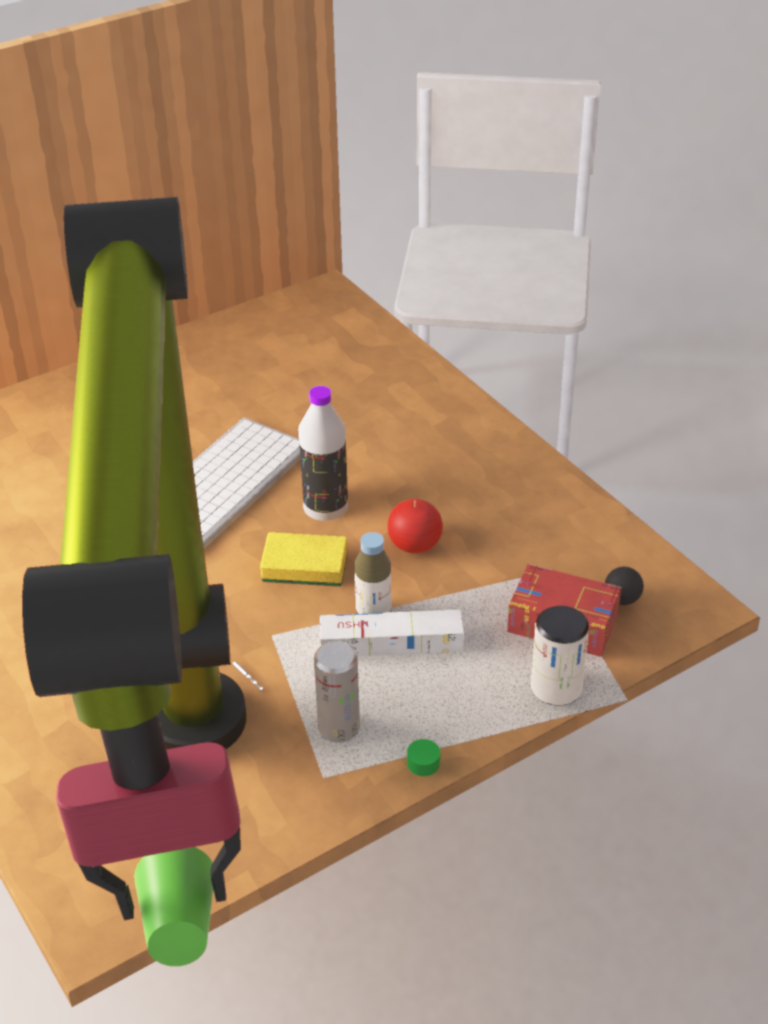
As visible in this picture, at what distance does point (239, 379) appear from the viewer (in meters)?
2.443

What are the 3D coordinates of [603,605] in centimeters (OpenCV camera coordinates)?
(29.0, 12.3, 195.4)

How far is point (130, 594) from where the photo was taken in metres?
1.078

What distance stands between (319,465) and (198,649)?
45.5 centimetres

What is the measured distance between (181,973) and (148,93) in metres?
1.496

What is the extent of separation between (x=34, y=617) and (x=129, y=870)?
28.73 inches

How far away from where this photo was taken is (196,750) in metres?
1.203

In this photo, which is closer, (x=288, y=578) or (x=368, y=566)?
(x=368, y=566)

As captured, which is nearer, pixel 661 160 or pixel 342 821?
pixel 342 821

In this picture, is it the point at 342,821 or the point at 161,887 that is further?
the point at 342,821

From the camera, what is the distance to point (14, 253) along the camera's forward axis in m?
2.306

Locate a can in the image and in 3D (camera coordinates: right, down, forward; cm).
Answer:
(559, 655), at (21.7, 17.7, 182.9)

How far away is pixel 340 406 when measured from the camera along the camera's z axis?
7.819 ft

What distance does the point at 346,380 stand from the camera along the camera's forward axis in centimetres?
243.7

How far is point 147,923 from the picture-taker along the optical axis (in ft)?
4.006

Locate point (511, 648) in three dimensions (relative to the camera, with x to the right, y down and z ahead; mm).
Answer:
(170, 182, 1972)

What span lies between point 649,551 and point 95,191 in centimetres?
102.6

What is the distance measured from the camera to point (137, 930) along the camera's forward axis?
1652 millimetres
